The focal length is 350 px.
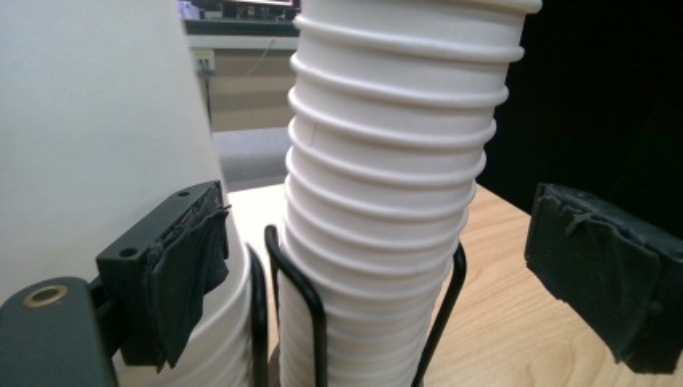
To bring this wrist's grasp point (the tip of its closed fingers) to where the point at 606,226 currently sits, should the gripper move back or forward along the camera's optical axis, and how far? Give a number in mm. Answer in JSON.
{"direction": "back", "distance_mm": 39}

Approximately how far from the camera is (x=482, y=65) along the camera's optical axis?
11.2cm

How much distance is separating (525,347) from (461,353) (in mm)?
57

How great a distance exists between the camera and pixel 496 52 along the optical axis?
11.1 centimetres

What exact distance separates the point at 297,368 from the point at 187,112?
0.15 metres

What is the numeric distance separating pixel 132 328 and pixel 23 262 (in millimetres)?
33

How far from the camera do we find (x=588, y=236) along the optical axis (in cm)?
7.8

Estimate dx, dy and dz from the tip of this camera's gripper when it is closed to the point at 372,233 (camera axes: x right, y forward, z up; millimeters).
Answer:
(3, 21, -8)

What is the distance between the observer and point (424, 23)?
102mm

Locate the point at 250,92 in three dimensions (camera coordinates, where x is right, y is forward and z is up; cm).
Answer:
(-39.7, 152.8, 44.1)

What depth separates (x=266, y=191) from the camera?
1.563 ft

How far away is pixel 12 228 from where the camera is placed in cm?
7.9

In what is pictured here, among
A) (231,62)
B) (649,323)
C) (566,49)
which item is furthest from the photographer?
(231,62)

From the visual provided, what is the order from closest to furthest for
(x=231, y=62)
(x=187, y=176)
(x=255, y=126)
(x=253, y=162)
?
(x=187, y=176)
(x=231, y=62)
(x=255, y=126)
(x=253, y=162)

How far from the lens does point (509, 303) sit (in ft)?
1.06

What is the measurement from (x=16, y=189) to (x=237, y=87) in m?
1.53

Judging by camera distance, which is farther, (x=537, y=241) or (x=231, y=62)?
(x=231, y=62)

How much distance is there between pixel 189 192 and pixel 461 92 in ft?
0.29

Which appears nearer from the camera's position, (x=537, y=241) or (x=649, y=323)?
(x=649, y=323)

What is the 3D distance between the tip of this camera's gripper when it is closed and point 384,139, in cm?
2.6

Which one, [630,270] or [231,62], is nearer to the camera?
[630,270]

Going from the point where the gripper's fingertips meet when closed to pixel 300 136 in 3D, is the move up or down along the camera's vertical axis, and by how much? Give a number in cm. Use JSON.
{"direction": "up", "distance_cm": 3.0}

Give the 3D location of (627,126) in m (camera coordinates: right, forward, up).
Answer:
(0.786, 0.952, 0.184)

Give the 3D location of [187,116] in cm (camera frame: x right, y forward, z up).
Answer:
(-4.5, 10.3, 2.3)

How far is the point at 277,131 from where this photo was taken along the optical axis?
1.85m

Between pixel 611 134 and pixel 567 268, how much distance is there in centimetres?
117.0

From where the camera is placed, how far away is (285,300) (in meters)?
0.18
